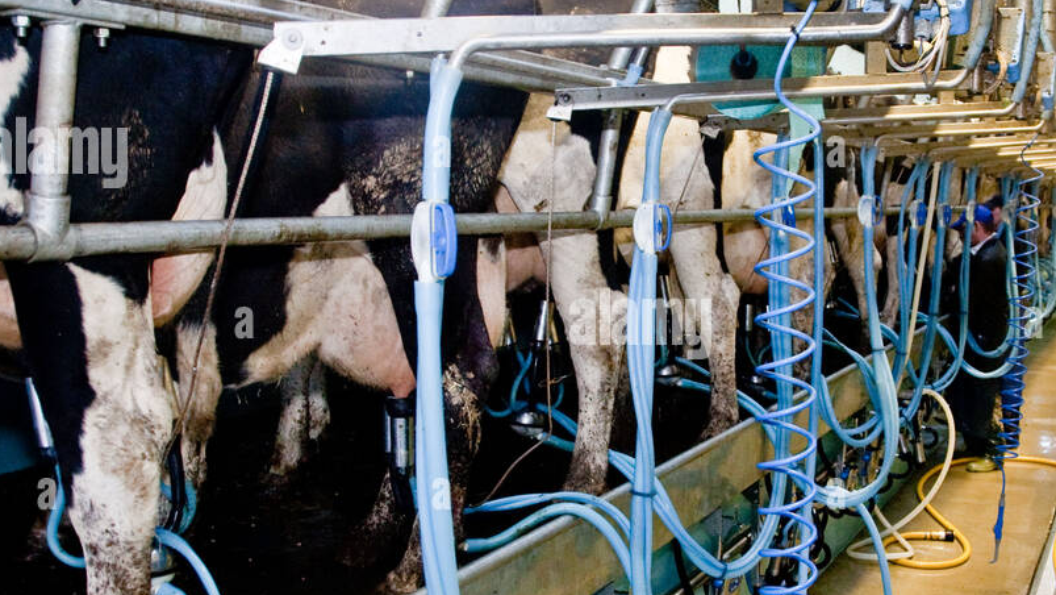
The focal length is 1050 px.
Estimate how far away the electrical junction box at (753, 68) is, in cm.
192.8
